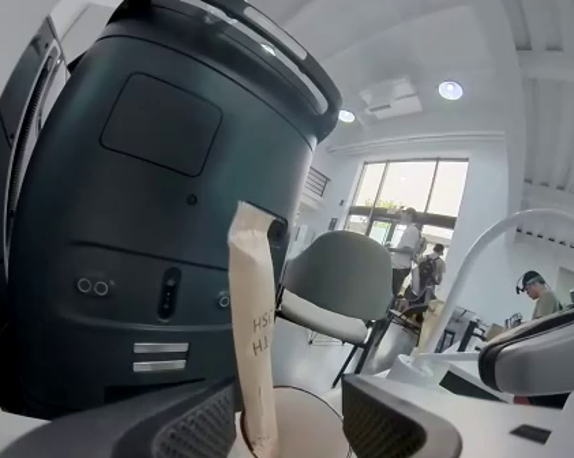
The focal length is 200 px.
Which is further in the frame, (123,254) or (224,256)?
(224,256)

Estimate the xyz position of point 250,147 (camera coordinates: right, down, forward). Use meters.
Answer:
(-0.064, -0.144, 0.362)

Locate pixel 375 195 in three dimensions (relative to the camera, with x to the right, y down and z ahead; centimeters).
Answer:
(264.9, -107.7, 604.7)

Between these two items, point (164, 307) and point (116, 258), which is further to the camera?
point (164, 307)

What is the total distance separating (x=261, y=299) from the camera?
9.9cm

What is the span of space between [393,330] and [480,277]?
2.739 m

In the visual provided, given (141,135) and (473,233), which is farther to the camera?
(473,233)

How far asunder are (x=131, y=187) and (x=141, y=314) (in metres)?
0.193

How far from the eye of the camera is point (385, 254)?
628 mm

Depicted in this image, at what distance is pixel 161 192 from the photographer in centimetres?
28.2

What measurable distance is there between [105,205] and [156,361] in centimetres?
27.1

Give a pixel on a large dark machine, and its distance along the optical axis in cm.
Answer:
(128,198), 25.5 cm

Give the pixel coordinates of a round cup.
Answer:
(306, 450)

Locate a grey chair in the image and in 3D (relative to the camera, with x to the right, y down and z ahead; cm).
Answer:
(340, 281), at (17.6, 17.0, 65.0)

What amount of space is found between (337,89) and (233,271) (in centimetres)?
45.3

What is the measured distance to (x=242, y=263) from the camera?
97 mm

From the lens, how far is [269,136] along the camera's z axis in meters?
0.385

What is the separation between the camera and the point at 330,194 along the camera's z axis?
23.286 feet

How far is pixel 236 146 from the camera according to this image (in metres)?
0.345

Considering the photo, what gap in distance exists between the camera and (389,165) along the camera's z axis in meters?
5.949

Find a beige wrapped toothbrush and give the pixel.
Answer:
[254, 336]
